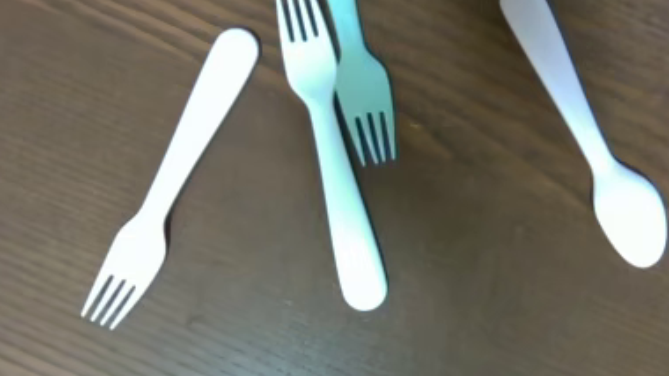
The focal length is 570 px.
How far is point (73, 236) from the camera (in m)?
0.29
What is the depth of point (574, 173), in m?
0.29
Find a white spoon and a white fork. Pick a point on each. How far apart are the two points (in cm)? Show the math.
White spoon: at (629, 206), depth ≈ 28.6 cm
White fork: at (136, 255), depth ≈ 28.4 cm
Gap in the image plane ≈ 24.8 cm
Depth gap = 28.6 - 28.4 = 0.2 cm
Straight-line distance = sqrt(gap in the image plane^2 + depth gap^2) = sqrt(24.8^2 + 0.2^2) = 24.8 cm
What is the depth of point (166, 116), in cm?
28.7
